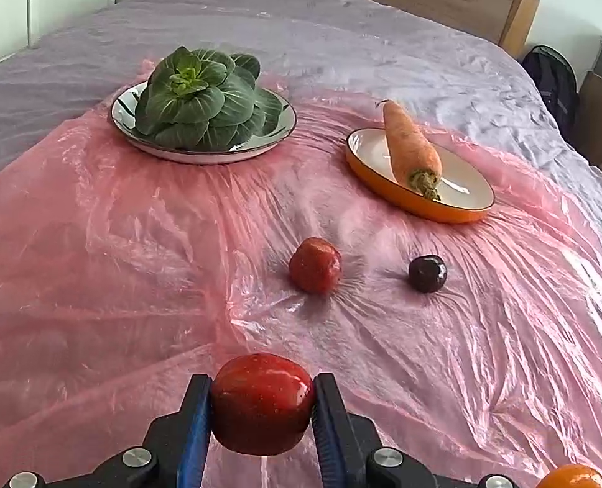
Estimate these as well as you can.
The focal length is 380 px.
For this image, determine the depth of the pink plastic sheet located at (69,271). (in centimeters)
Looks like 18.1cm.
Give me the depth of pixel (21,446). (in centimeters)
Approximately 11.4cm.
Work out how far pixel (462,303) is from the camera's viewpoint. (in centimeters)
I'd estimate 25.9cm.
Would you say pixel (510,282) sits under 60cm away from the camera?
Yes.
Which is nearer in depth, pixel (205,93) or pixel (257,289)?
Pretty sure it's pixel (257,289).
